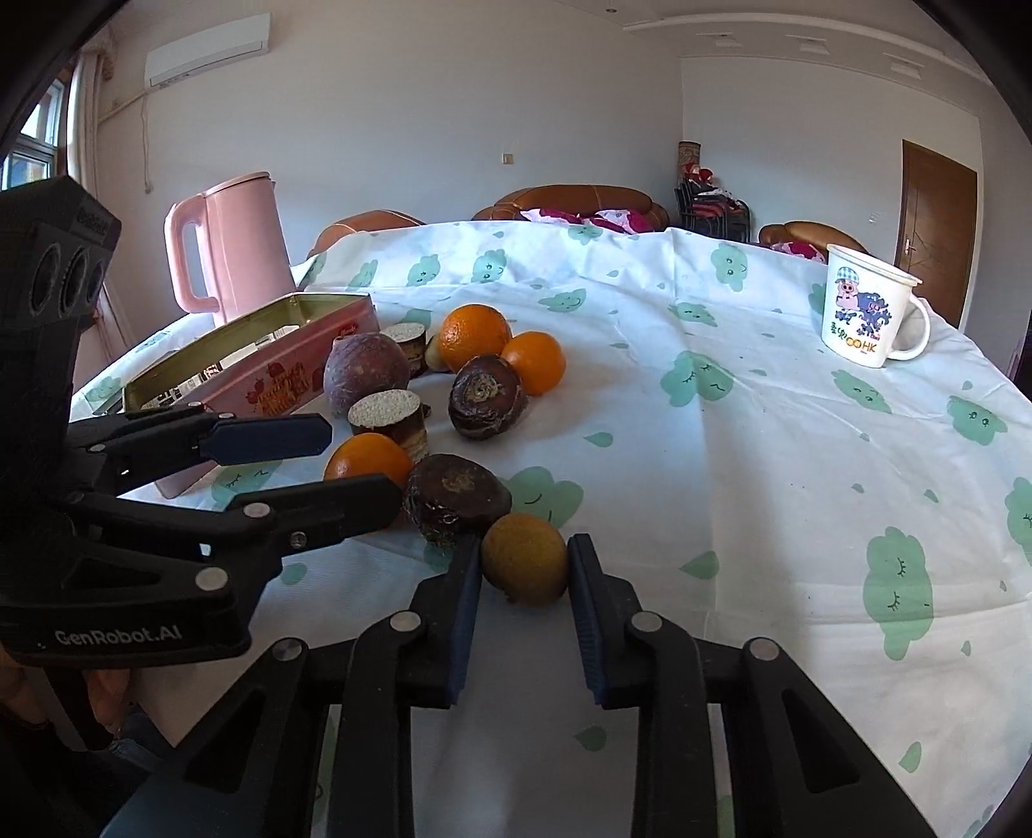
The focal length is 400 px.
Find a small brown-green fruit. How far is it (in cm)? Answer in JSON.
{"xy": [524, 566], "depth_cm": 10.3}
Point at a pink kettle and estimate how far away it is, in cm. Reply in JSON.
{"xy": [226, 249], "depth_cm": 36.7}
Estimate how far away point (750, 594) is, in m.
0.111
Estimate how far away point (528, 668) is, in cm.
10.1
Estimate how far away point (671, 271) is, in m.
0.381
